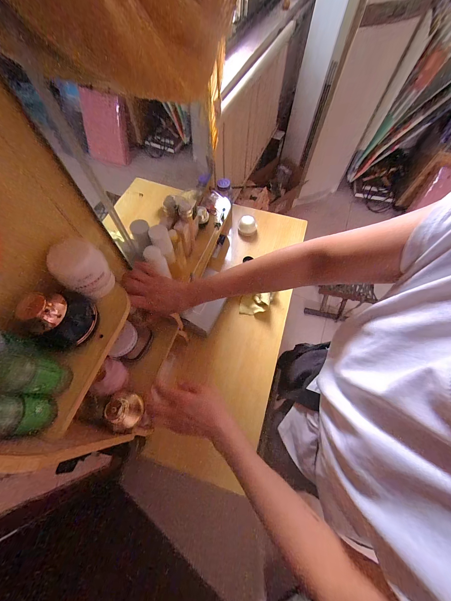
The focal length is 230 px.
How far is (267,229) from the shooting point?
830mm

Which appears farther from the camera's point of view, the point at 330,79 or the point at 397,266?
the point at 330,79

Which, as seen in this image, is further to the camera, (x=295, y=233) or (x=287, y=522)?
(x=295, y=233)

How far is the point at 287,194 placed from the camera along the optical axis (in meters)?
1.639

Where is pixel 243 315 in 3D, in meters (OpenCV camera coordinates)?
(0.054, 0.046, 0.686)

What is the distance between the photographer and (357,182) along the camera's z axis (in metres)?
1.735

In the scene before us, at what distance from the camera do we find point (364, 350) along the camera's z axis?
0.864ft

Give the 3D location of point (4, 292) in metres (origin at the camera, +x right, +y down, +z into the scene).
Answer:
(-0.219, -0.008, 0.226)

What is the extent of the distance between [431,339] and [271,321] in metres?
0.484

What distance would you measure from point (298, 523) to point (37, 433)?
0.323 metres

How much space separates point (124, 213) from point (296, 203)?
1.318m

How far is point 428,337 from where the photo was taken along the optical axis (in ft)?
0.651

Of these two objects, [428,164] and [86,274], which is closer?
[86,274]

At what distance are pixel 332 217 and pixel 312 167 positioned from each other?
48.1 cm

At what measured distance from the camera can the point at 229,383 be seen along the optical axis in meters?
0.592

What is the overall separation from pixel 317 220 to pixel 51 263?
6.570 ft

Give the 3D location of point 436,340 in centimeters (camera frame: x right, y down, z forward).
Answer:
(17.8, 3.4, 19.2)

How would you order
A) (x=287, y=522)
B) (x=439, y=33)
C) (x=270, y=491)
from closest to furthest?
(x=287, y=522) → (x=270, y=491) → (x=439, y=33)

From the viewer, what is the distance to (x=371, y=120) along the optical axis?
1.491m

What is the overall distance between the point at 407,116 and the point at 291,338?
4.781 feet

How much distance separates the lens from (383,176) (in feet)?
5.432

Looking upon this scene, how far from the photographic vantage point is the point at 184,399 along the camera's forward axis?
395 millimetres

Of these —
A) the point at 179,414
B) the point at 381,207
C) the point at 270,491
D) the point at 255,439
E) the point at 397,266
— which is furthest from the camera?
the point at 381,207
